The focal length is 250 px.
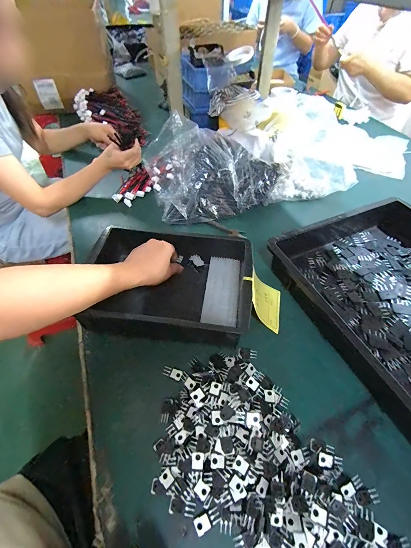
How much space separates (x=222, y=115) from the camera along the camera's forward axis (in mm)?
856

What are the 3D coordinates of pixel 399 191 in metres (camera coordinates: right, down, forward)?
(0.578, -0.246, 0.759)

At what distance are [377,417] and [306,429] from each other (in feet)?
0.35

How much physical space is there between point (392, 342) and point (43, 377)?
68.5cm

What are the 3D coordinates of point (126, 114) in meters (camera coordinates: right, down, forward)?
(-0.301, -0.605, 0.966)

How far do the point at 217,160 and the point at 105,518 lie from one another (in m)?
0.65

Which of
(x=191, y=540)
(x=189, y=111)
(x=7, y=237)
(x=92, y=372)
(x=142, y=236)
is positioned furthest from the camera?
(x=189, y=111)

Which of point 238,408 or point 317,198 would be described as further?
point 317,198

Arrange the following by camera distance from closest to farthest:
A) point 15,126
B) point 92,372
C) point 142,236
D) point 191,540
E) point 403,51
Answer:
1. point 191,540
2. point 92,372
3. point 142,236
4. point 15,126
5. point 403,51

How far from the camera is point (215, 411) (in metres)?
0.35

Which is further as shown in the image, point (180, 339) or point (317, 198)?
point (317, 198)

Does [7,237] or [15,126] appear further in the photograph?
[7,237]

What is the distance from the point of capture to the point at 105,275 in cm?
38.3

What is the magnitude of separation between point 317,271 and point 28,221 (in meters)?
0.83

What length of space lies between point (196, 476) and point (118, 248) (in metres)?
0.38

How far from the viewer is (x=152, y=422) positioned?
37.3 cm

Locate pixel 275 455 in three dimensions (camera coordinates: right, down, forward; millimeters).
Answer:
(91, 234, 328)

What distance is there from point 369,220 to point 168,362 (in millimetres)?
581

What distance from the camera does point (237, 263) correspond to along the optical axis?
517 mm

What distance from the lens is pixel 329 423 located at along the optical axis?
1.234 ft

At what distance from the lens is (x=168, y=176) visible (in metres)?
0.73

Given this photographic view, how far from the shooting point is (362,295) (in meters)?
0.49

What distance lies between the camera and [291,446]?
342 mm
